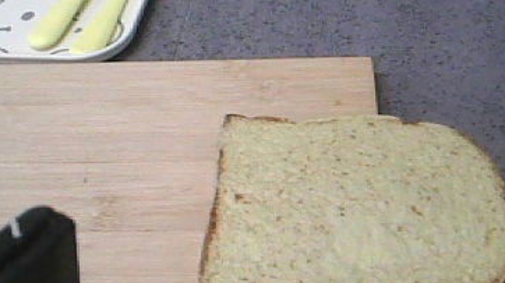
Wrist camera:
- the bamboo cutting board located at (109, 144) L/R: left
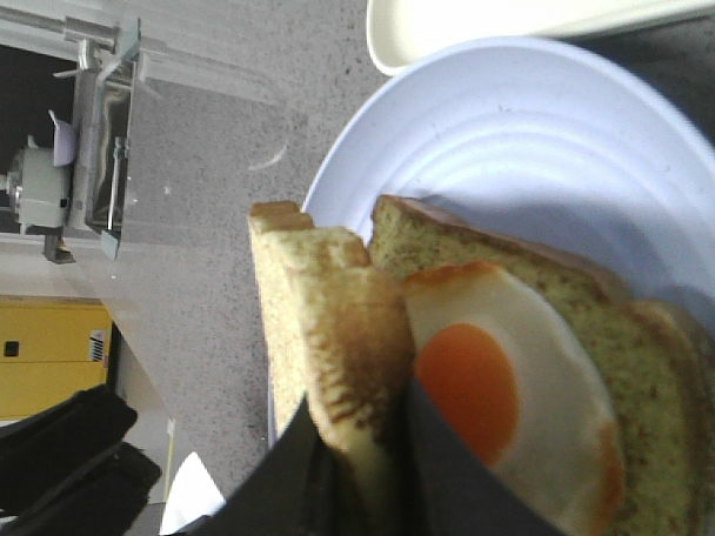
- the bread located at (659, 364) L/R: right
